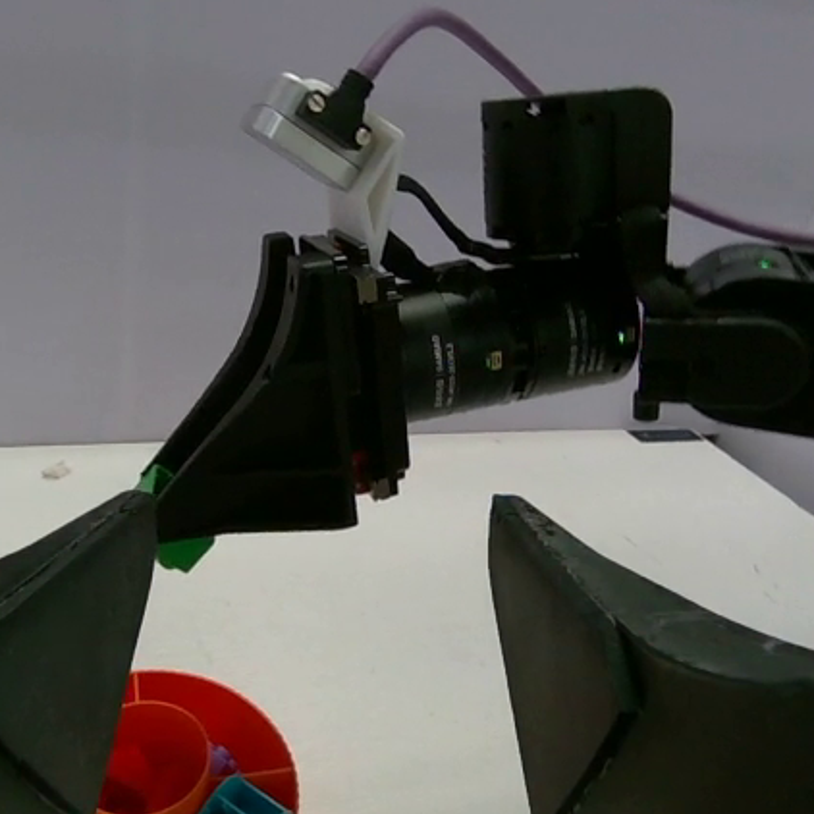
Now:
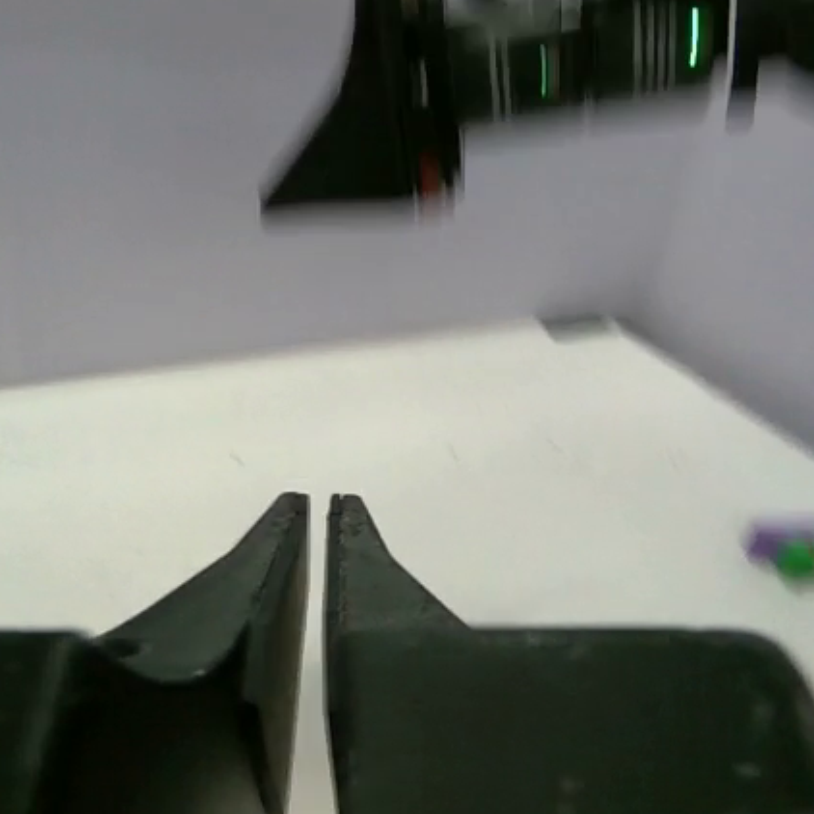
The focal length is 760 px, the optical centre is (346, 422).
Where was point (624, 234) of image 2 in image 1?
hidden
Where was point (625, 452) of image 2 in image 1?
[706, 561]
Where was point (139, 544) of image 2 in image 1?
[229, 594]
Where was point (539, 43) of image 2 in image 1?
moved
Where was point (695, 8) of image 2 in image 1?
moved
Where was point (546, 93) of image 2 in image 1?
moved
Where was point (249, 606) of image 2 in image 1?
on the gripper
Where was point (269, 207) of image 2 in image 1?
moved
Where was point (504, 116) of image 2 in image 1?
moved
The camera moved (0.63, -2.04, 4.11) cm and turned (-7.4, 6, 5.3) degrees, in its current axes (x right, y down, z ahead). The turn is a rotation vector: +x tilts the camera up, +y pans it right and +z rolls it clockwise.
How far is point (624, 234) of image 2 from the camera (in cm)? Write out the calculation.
Match in image 1: hidden, so can't triangulate
Depth by eye ~ 102.1 cm
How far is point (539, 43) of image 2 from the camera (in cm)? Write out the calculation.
Match in image 1: it moved, so can't triangulate
Depth by eye ~ 29.6 cm
